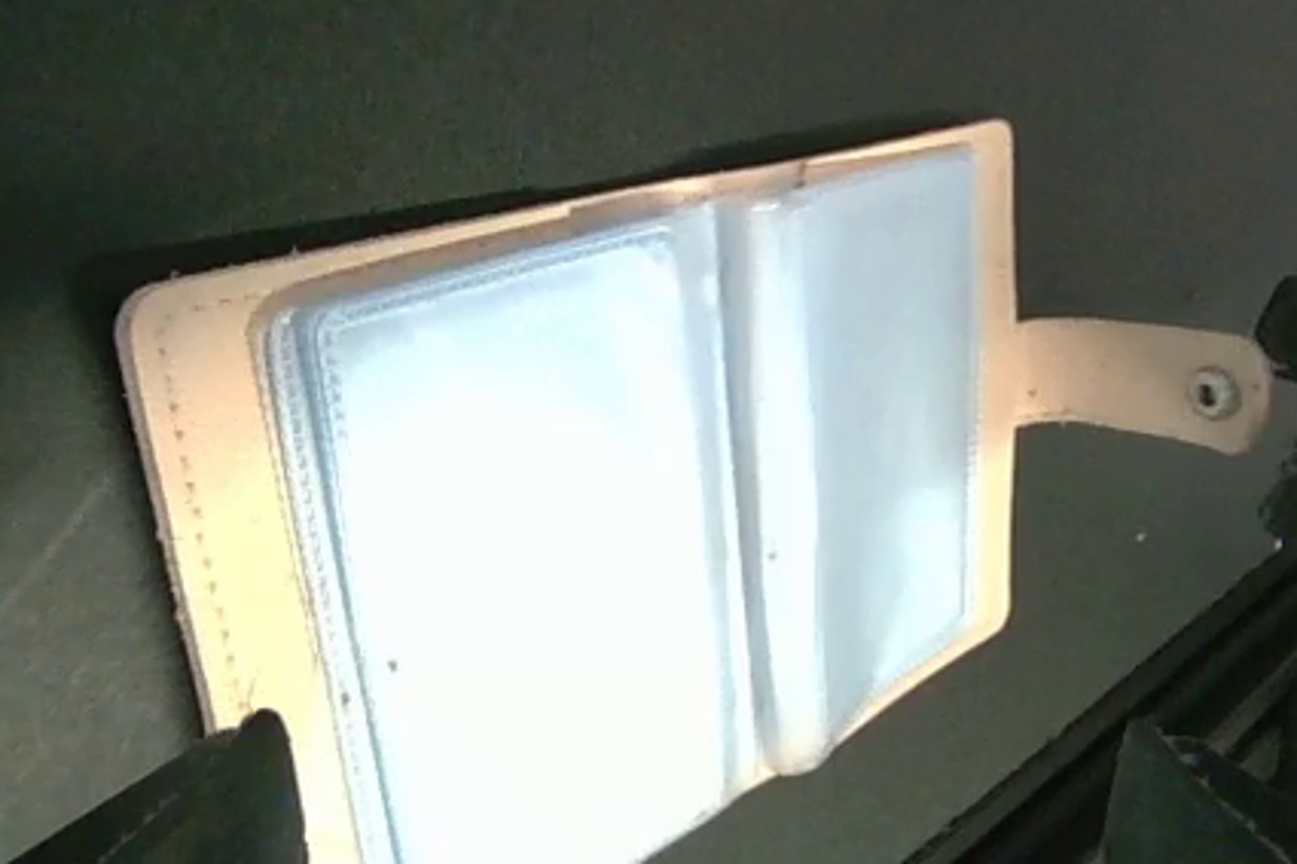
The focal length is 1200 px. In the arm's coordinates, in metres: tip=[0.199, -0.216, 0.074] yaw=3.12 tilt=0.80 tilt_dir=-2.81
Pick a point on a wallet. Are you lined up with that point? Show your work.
Wallet: at (605, 587)
Spot straight below the gripper: (323, 580)
Error right in the image ≈ 0.041 m
Error up in the image ≈ -0.011 m
Image right, in the arm's axes = (cos(yaw), sin(yaw)) = (cos(3.12), sin(3.12)) = (-1.000, 0.022)
Image up, in the arm's axes = (-sin(yaw), cos(yaw)) = (-0.022, -1.000)
Move = error right * image right + error up * image up = 0.041 * (-1.000, 0.022) + (-0.011) * (-0.022, -1.000) = (-0.041, 0.012) m
Target = tip + move = (0.199, -0.216) + (-0.041, 0.012) = (0.158, -0.204) m
Distance to move = sqrt((-0.041)^2 + 0.012^2) = 0.043 m
Lined up (within 0.02 m)? 0.043 >= 0.02, so no
